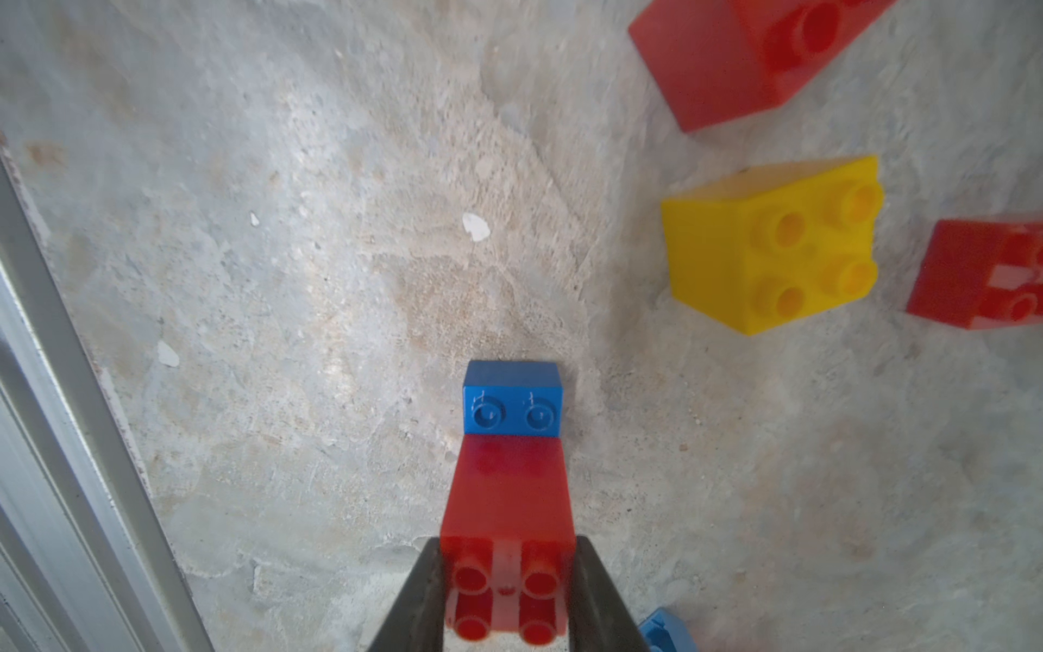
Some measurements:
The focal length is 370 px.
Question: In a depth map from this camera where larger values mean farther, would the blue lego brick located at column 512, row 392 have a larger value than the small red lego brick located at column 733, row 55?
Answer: yes

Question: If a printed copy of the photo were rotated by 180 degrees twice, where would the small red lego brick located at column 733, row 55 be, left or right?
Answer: right

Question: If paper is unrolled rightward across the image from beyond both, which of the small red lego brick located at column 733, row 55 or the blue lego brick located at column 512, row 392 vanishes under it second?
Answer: the small red lego brick

